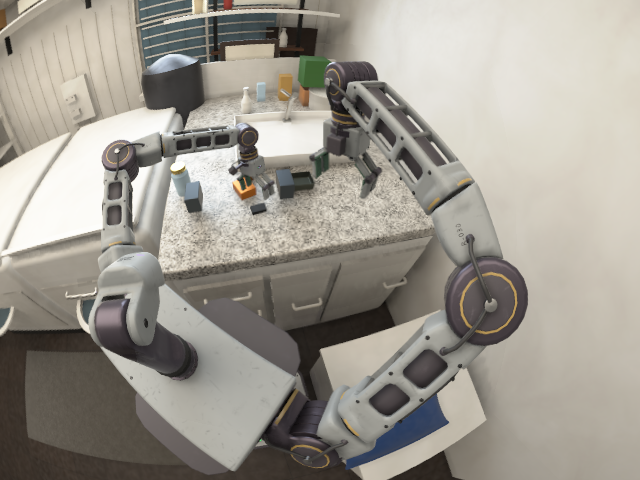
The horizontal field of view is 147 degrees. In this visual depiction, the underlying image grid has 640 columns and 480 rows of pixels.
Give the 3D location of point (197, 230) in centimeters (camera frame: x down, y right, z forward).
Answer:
(-3.6, -46.3, 86.8)

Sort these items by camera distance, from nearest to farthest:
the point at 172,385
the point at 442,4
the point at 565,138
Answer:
the point at 172,385 → the point at 565,138 → the point at 442,4

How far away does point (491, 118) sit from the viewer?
28.05 inches

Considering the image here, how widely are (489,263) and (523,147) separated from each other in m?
0.729

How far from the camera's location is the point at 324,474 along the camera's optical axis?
40.17 inches

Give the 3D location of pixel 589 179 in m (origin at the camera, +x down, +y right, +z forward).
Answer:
(-0.175, 0.780, 0.403)

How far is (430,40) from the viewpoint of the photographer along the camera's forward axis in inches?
33.41

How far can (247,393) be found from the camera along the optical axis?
0.308 meters

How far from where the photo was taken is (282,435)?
0.306m

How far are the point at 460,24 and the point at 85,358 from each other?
2980 mm

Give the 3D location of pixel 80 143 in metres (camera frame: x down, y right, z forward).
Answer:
(-0.665, -1.651, 1.065)

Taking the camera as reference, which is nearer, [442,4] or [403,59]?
[442,4]

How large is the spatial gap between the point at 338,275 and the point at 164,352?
0.876 m

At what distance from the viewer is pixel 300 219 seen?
3.156 ft

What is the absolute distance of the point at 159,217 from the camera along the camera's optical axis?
0.981 m

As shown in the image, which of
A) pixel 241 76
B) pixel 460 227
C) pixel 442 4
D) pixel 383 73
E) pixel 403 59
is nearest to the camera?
pixel 460 227

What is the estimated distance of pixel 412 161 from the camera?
0.306 meters

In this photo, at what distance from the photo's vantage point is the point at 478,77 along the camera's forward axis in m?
0.698

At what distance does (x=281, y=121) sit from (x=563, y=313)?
1.693 m

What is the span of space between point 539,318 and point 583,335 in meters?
0.198

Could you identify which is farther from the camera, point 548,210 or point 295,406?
point 548,210

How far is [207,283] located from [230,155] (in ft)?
2.197

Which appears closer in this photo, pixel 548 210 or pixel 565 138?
pixel 565 138
